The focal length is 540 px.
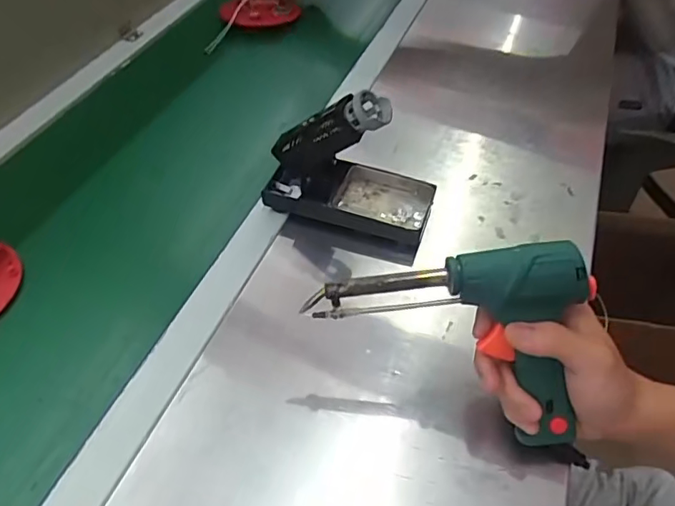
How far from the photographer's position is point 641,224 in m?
1.133

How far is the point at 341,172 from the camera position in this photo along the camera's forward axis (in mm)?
583

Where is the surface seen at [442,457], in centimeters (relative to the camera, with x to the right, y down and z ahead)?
(7.8, 15.1, 39.6)

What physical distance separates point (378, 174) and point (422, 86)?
495mm

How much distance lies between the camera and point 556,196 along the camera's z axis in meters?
1.214

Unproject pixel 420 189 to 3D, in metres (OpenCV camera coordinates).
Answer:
(0.086, -0.066, 0.562)

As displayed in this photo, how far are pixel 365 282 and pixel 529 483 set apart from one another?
187 mm

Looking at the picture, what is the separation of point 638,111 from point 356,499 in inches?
39.61

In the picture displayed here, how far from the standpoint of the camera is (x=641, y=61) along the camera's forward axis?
95.6 cm

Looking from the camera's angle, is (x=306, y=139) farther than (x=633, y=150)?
No

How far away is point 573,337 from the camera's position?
35.0 centimetres

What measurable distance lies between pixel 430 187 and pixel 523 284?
0.741ft

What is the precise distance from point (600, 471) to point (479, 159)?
35.3 cm

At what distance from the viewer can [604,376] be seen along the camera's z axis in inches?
13.33

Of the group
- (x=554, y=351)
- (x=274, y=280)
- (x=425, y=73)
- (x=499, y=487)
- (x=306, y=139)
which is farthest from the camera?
(x=425, y=73)

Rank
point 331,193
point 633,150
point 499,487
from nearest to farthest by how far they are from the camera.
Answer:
1. point 499,487
2. point 331,193
3. point 633,150

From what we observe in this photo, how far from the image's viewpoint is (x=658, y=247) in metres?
1.171

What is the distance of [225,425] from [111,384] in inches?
4.13

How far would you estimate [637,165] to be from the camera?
3.896 ft

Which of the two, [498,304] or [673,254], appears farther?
[673,254]

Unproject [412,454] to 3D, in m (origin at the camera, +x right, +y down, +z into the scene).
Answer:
(0.055, 0.149, 0.397)

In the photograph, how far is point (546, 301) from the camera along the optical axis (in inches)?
13.92

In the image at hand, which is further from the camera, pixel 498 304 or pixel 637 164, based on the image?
pixel 637 164
